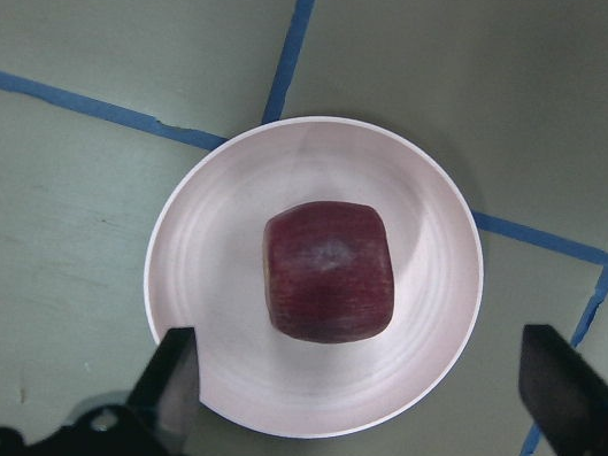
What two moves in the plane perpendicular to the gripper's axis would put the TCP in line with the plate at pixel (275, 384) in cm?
left 4.3 centimetres, down 10.9 centimetres
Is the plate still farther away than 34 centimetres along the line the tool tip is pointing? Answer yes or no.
no
